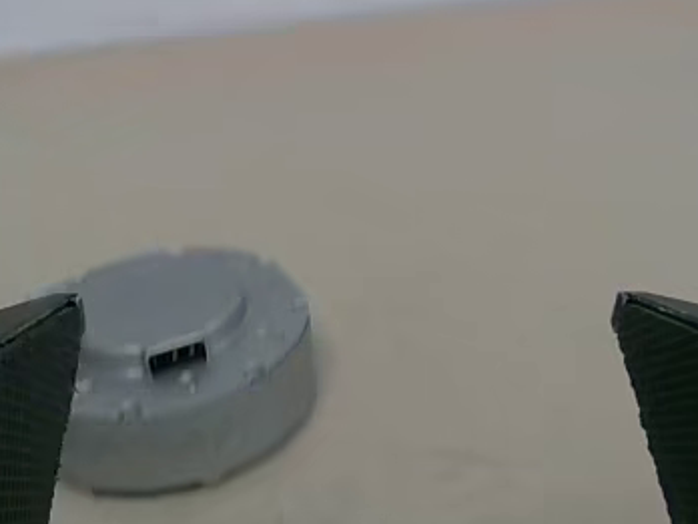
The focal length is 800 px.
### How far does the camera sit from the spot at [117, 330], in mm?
about 196 mm

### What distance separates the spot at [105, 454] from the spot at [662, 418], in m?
about 0.133 m

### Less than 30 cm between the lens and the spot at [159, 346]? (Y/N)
Y

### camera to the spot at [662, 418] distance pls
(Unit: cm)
about 9.7 cm

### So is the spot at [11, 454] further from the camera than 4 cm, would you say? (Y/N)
Y

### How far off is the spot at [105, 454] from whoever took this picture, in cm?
about 18.5 cm

